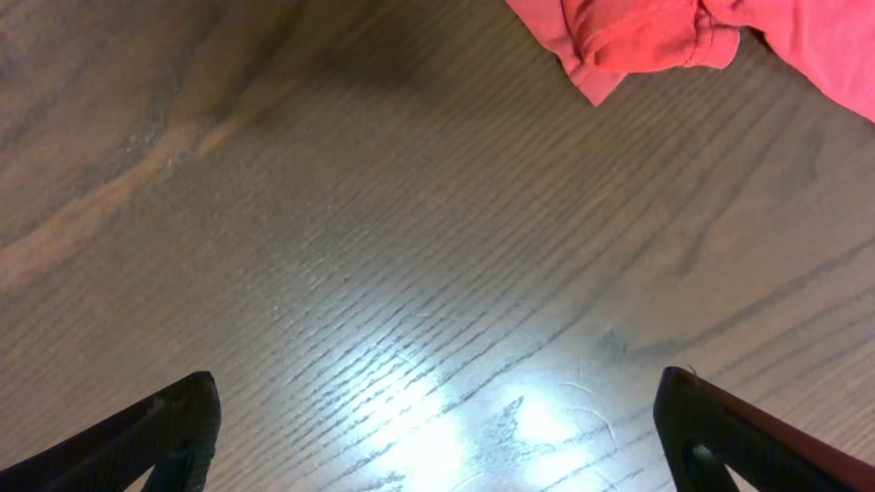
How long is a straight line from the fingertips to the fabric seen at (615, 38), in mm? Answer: 169
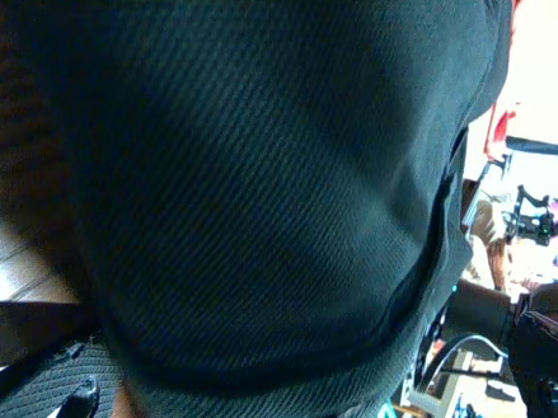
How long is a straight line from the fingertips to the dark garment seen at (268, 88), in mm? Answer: 65
